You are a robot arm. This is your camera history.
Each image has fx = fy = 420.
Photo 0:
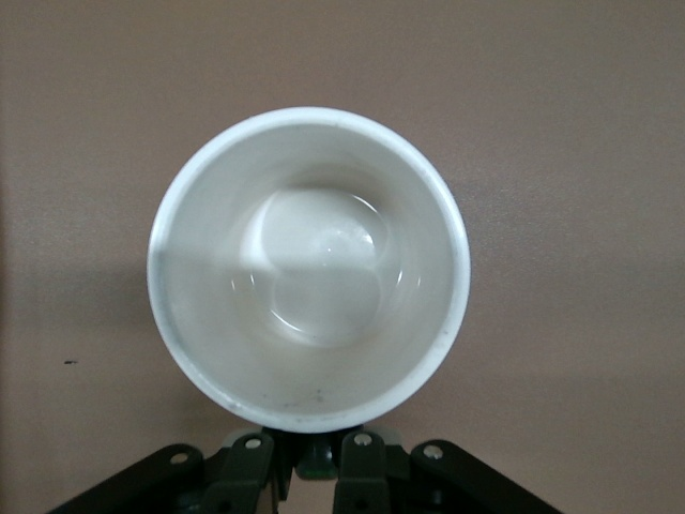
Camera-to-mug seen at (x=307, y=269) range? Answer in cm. 18.6
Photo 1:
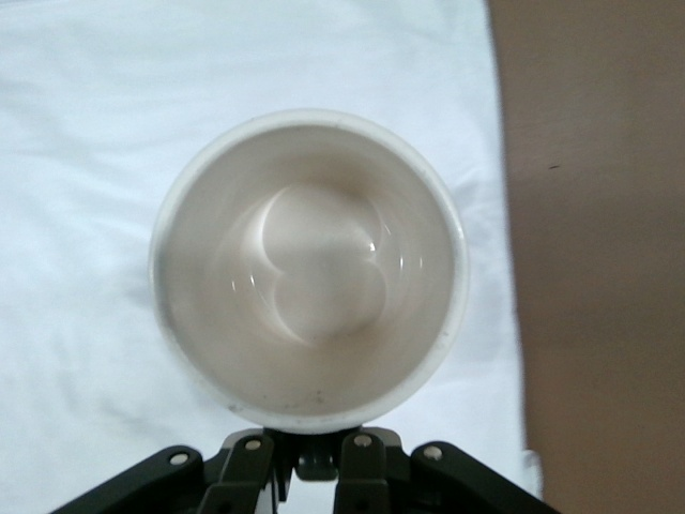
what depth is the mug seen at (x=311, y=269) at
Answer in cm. 19.4
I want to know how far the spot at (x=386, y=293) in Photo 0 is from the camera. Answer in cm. 18.6
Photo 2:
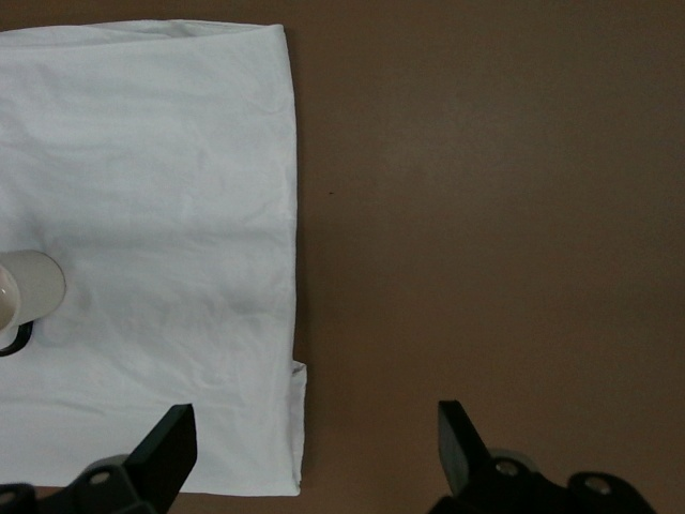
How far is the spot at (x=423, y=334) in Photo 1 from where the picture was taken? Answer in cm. 15.6
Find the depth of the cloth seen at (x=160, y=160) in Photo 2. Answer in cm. 49.5
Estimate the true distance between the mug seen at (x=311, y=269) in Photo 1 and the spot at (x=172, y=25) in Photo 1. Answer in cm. 22.6
